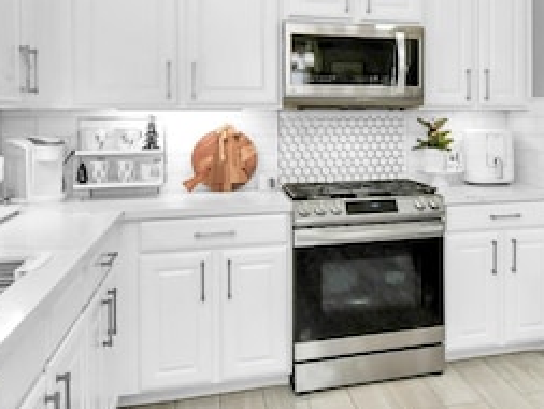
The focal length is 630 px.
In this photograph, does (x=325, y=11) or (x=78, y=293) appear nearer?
(x=78, y=293)

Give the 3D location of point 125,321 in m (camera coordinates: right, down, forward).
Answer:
(-0.61, 0.50, 3.13)

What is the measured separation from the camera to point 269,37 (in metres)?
3.39

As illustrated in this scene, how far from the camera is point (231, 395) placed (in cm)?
331

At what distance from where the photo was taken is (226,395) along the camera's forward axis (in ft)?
10.9

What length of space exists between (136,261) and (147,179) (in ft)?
1.90

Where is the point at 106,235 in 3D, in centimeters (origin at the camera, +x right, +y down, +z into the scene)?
(-60, 10, 267)

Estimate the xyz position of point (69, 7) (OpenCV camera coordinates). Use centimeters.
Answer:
(-95, -97, 330)

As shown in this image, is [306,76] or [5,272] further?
[306,76]

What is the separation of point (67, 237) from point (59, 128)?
1.42m

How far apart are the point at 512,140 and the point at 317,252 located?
1.57 m

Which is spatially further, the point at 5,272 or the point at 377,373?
the point at 377,373

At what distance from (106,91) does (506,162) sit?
2230 millimetres

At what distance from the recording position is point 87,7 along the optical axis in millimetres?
3312

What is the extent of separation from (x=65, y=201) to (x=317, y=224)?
1.24 metres

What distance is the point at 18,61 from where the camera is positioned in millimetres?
2714

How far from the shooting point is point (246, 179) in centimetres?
364

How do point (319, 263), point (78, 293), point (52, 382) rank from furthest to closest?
point (319, 263)
point (78, 293)
point (52, 382)

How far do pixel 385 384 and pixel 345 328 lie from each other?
0.36 m

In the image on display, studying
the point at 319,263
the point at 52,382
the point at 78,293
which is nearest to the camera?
the point at 52,382

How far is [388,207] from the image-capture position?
317 cm

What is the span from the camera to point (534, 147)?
3.58 meters

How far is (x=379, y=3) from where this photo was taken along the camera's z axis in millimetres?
3310
